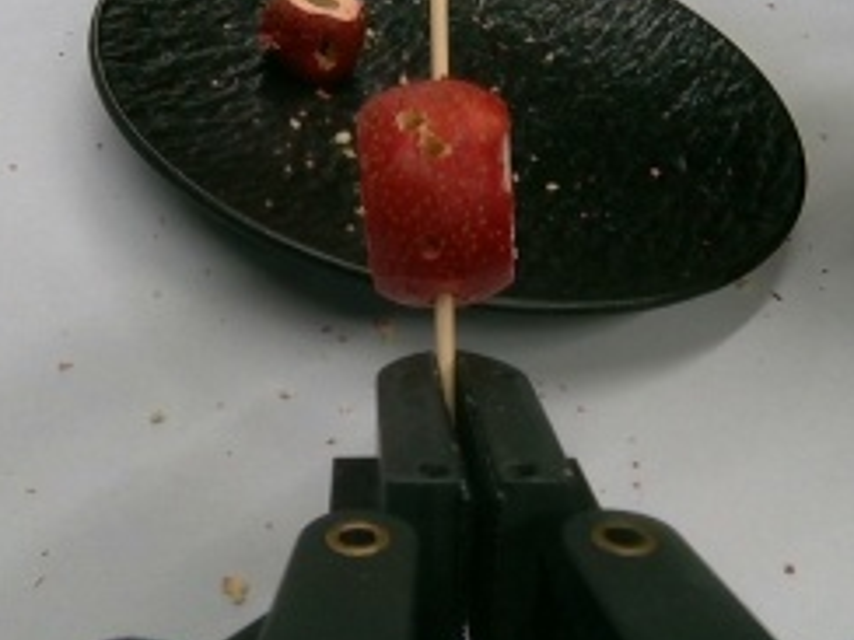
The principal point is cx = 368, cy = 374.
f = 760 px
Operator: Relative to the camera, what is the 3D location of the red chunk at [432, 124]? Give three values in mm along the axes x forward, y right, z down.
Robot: (83, 7, -28)
